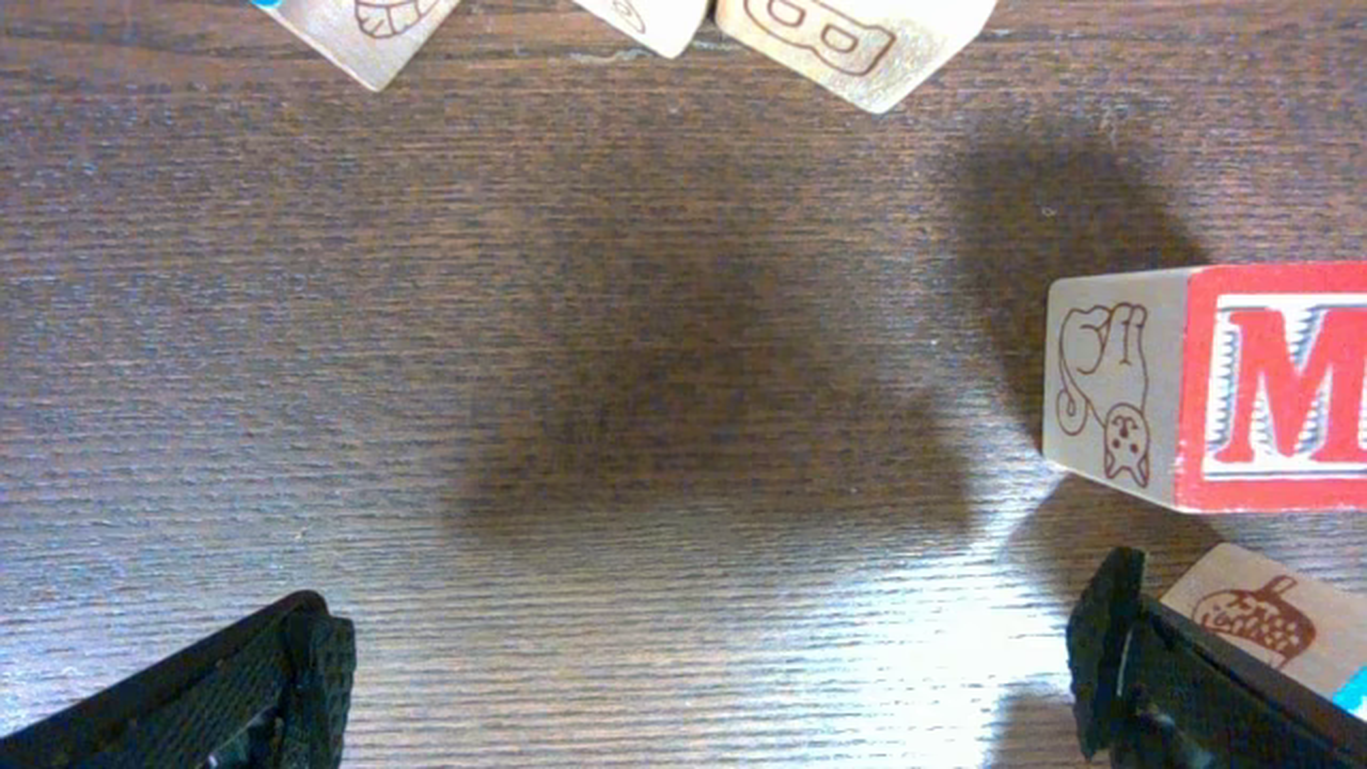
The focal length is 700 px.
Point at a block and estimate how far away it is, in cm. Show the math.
Pixel: (1203, 355)
Endpoints: (1204, 268), (1204, 511)
Size in pixels = 511 - 268 = 243 px
Physical size ≈ 3.0 cm
Distance from the camera = focal length * physical size / size in pixels = 700 * 3.0 / 243 = 8.6 cm
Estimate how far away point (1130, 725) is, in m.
0.085
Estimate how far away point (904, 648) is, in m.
0.119
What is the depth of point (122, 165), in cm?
10.7
